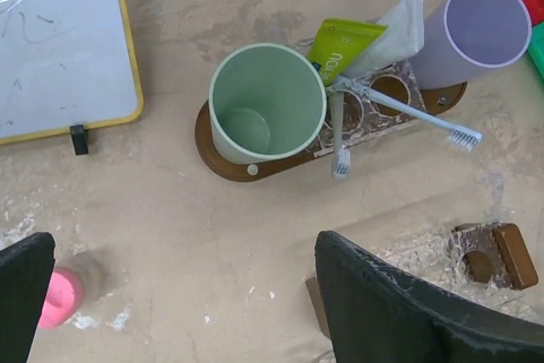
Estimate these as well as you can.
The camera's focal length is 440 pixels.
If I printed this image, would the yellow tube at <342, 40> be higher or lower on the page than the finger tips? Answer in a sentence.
In the image, the yellow tube at <342, 40> appears higher than the finger tips.
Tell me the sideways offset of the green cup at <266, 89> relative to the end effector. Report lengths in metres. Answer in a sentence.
Seen from the wrist camera, the green cup at <266, 89> is offset from the fingertips by 0.062 m right.
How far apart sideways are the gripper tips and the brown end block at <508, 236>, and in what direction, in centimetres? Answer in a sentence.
The side offset from the fingertips to the brown end block at <508, 236> works out to 28.6 cm right.
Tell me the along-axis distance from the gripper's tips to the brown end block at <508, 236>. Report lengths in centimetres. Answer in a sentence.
Only counting the approach direction, the brown end block at <508, 236> is forward of the fingertip plane by 14.0 cm.
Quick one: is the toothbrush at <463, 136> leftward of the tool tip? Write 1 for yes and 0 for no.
0
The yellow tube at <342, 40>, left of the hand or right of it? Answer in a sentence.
Horizontally, the yellow tube at <342, 40> is offset from the gripper to the right.
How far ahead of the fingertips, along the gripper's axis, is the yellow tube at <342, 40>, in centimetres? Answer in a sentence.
Depth-wise, along the approach, the yellow tube at <342, 40> lies in front of the fingers by 21.2 cm.
